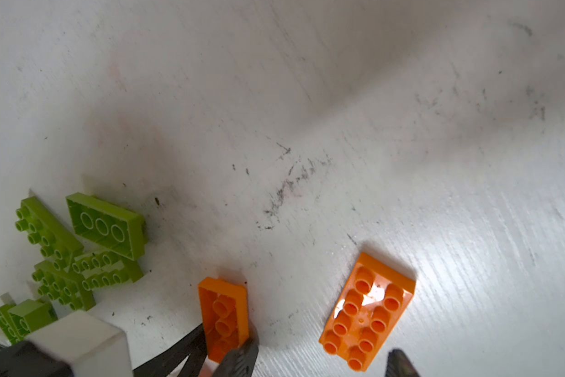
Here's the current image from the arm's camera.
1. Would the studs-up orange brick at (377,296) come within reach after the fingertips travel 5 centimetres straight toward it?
No
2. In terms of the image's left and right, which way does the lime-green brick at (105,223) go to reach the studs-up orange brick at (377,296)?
right
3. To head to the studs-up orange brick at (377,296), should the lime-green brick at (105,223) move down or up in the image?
down
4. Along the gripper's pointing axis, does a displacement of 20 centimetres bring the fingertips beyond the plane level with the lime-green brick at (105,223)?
Yes
